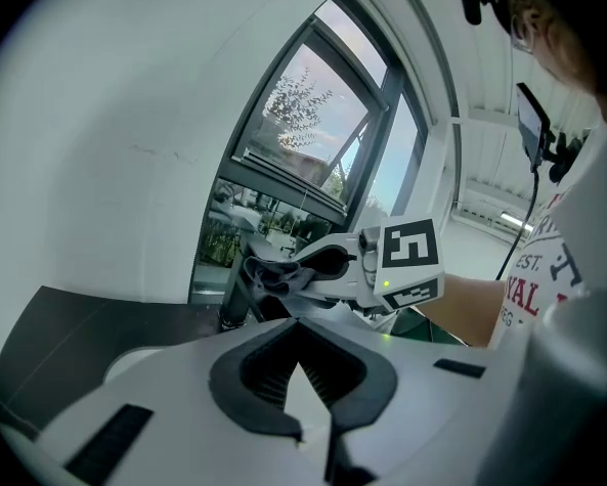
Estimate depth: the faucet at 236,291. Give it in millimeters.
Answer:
250
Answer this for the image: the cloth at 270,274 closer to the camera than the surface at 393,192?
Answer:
yep
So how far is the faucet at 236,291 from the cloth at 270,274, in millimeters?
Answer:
117
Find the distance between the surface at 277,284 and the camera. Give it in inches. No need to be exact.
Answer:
7
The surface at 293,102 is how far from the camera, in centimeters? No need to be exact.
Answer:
54
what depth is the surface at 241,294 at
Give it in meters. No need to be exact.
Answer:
0.26
